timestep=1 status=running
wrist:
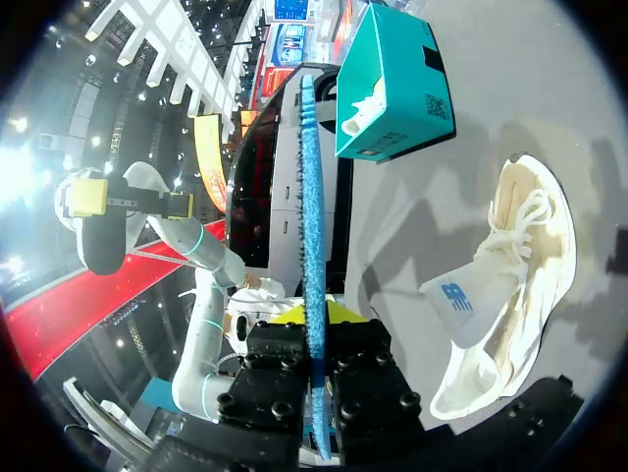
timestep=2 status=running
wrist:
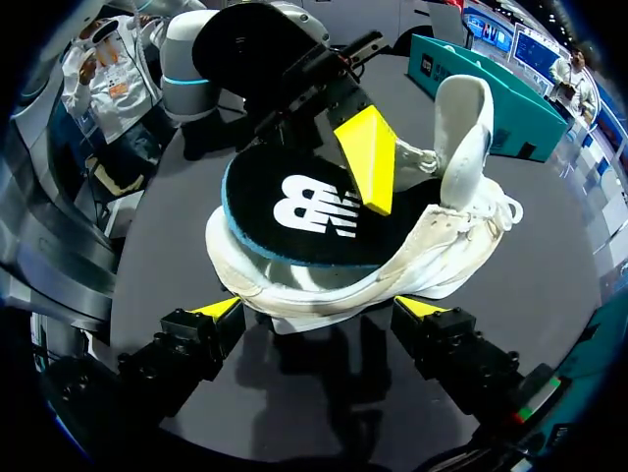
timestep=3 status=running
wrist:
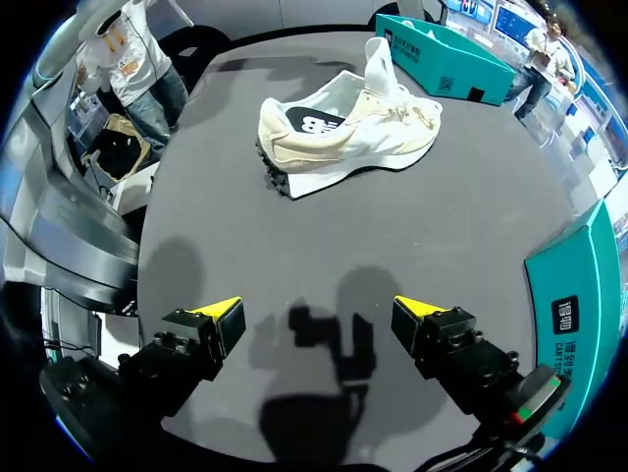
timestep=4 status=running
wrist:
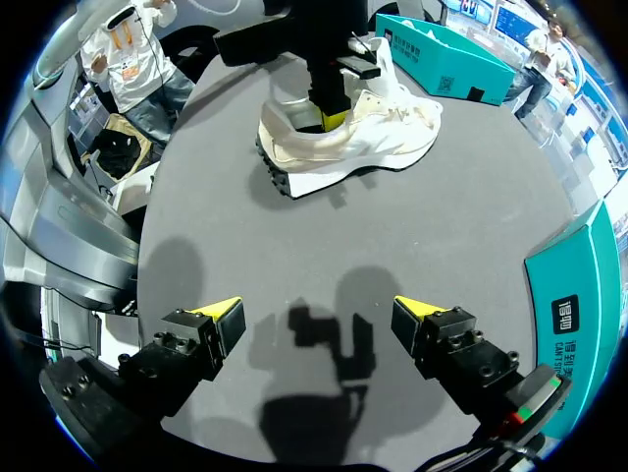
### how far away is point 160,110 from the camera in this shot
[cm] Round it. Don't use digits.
seventy-one centimetres

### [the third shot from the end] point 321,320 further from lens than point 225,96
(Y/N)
N

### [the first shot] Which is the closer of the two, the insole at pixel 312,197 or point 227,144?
the insole at pixel 312,197

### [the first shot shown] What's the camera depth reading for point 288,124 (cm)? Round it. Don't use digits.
two hundred forty centimetres

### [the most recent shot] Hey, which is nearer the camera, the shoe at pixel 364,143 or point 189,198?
the shoe at pixel 364,143

